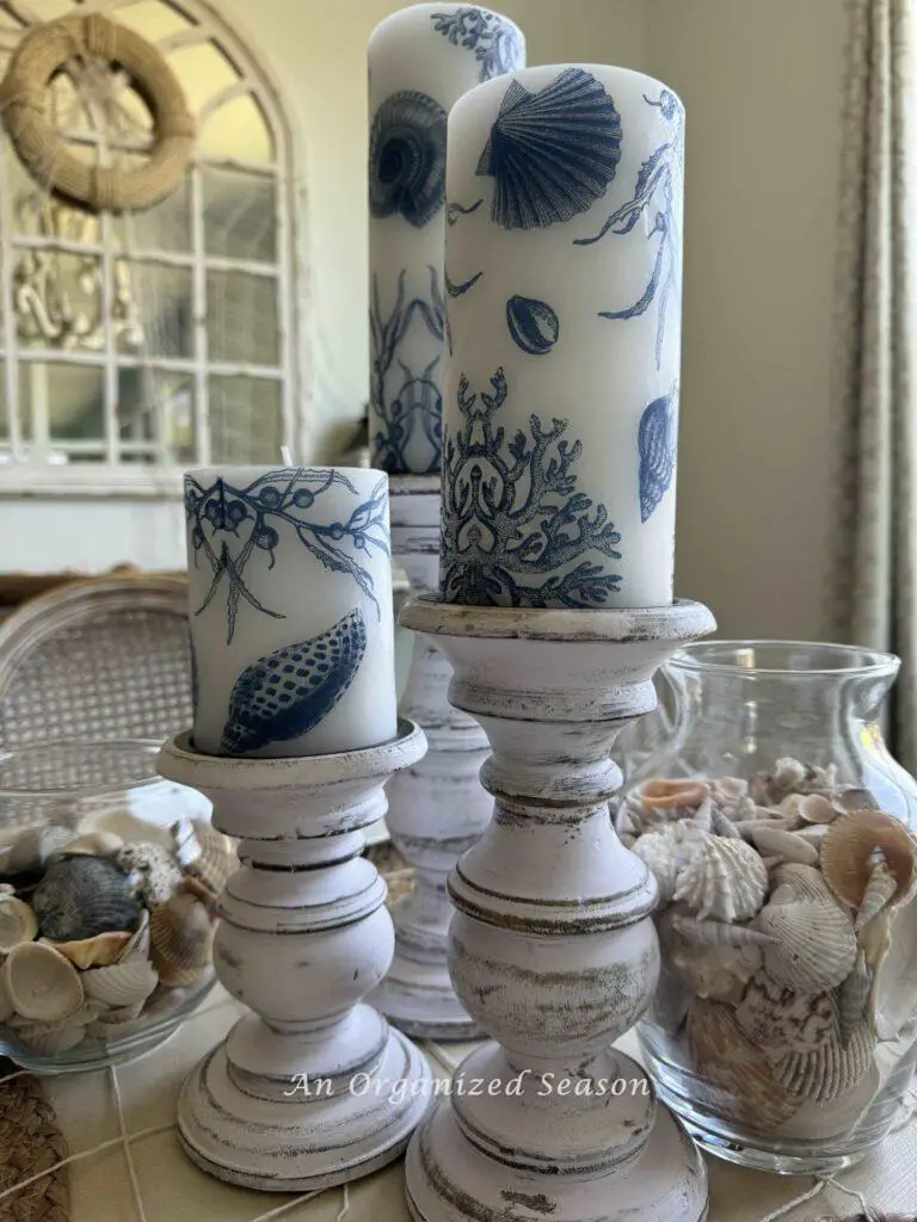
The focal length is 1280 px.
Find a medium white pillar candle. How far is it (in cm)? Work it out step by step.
Location: (562, 340)
Edges: (555, 604), (570, 68)
Size in pixels = √((570 - 555)² + (604 - 68)²) = 536 px
Actual size ≈ 17.0 cm
Distance from the camera = focal length × actual size / size in pixels = 1280 × 17.0 / 536 = 40.6 cm
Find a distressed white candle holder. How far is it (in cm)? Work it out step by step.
Location: (430, 794)
Edges: (425, 475), (430, 1037)
Size in pixels = √((430 - 425)² + (1037 - 475)²) = 562 px
Actual size ≈ 24.7 cm
Distance from the camera = focal length × actual size / size in pixels = 1280 × 24.7 / 562 = 56.3 cm
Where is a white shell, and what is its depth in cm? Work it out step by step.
Location: (807, 944)
Edges: (763, 908), (847, 975)
Size in pixels = √((847 - 763)² + (975 - 908)²) = 107 px
Actual size ≈ 3.5 cm
Distance from the camera = focal length × actual size / size in pixels = 1280 × 3.5 / 107 = 41.9 cm
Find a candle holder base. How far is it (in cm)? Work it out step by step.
Location: (302, 974)
Edges: (299, 758), (302, 1190)
Size in pixels = √((302 - 299)² + (1190 - 758)²) = 432 px
Actual size ≈ 15.5 cm
Distance from the camera = focal length × actual size / size in pixels = 1280 × 15.5 / 432 = 45.9 cm
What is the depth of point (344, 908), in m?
0.462
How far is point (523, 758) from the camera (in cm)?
42.9
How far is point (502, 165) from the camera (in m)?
0.404
